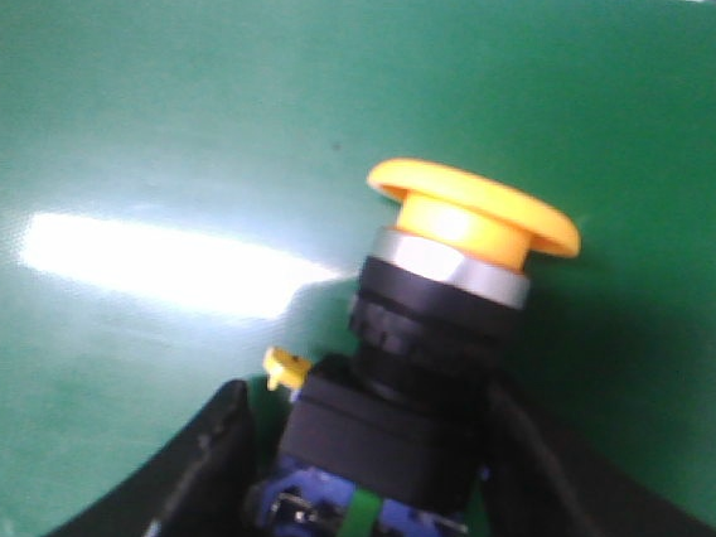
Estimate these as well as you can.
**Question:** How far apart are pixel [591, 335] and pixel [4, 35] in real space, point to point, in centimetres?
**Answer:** 13.6 cm

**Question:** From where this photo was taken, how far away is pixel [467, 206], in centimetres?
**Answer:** 9.3 cm

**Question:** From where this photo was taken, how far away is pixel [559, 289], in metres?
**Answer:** 0.123 m

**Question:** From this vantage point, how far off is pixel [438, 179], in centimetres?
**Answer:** 9.4 cm

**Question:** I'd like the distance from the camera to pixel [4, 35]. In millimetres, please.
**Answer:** 131 mm

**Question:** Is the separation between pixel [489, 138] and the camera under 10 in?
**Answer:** Yep

